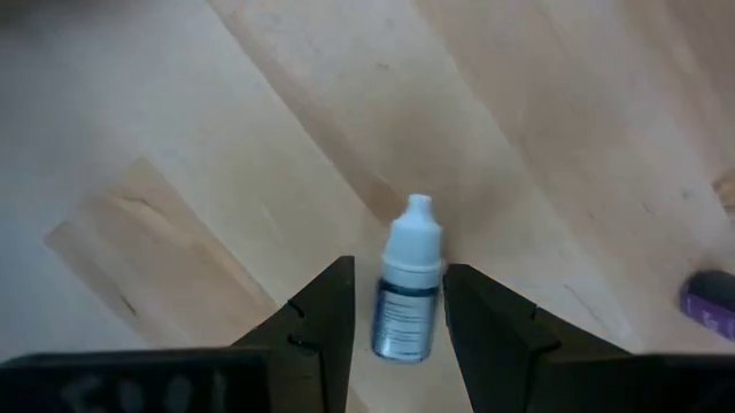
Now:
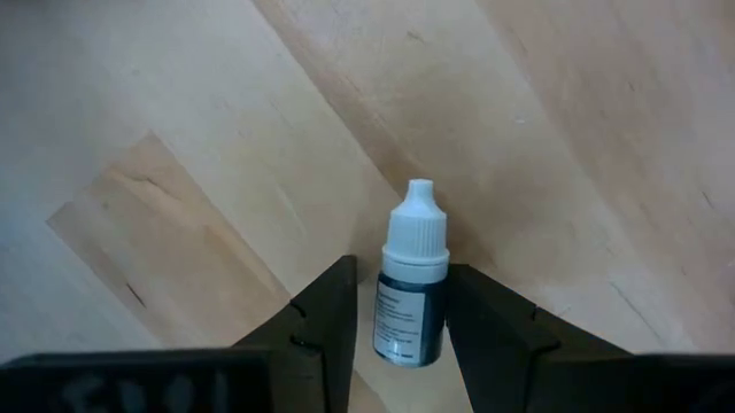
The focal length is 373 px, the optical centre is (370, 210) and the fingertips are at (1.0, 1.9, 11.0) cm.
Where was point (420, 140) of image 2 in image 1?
[388, 159]
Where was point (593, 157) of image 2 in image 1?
[546, 173]
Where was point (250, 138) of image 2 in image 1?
[234, 161]
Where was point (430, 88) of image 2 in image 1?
[396, 113]
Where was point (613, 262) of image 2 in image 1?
[566, 264]
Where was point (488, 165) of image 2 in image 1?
[452, 181]
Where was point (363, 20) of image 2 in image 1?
[337, 53]
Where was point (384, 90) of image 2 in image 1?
[355, 115]
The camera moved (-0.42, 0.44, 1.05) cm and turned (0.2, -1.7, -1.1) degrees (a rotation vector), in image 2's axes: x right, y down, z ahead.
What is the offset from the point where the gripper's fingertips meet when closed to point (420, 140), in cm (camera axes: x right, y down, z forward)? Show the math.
Match in image 1: (388, 159)
Lens distortion: small
With the camera's turn undone = (388, 159) rotated by (-0.2, 1.7, 1.1) degrees = (400, 161)
Shift in y = 161 − 140 = 21 px
Pixels from centre = 161 − 210 = -49 px
Depth = (focal length × move down − pixels from centre × move ahead) ÷ shift = (373 × 0.44 − (-49) × 1.05) ÷ 21 = (164.12 − (-51.45)) ÷ 21 = 215.57 ÷ 21 = 10.3 cm
Right of the camera = (x − centre x) × depth ÷ focal length = (420 − 370) × 10.3 ÷ 373 = 1.4 cm
Down from the camera = (y − centre y) × depth ÷ focal length = (140 − 210) × 10.3 ÷ 373 = -1.9 cm
Offset = (right, down, depth) − fingertips = (1.4, -1.9, 10.3) − (1.0, 1.9, 11.0) = (0.4, -3.8, -0.7) cm
Between the fingers? no
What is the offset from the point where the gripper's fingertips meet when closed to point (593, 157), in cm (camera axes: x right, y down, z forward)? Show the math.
Match in image 1: (546, 173)
Lens distortion: small
With the camera's turn undone = (546, 173) rotated by (-0.2, 1.7, 1.1) degrees = (560, 177)
Shift in x = 560 − 593 = -33 px
Pixels from centre = 560 − 370 = 190 px
Depth = (focal length × move right − pixels from centre × move ahead) ÷ shift = (373 × (-0.42) − 190 × 1.05) ÷ (-33) = (-156.66 − 199.5) ÷ (-33) = -356.16 ÷ (-33) = 10.8 cm
Right of the camera = (x − centre x) × depth ÷ focal length = (593 − 370) × 10.8 ÷ 373 = 6.5 cm
Down from the camera = (y − centre y) × depth ÷ focal length = (157 − 210) × 10.8 ÷ 373 = -1.5 cm
Offset = (right, down, depth) − fingertips = (6.5, -1.5, 10.8) − (1.0, 1.9, 11.0) = (5.5, -3.4, -0.2) cm
Between the fingers? no
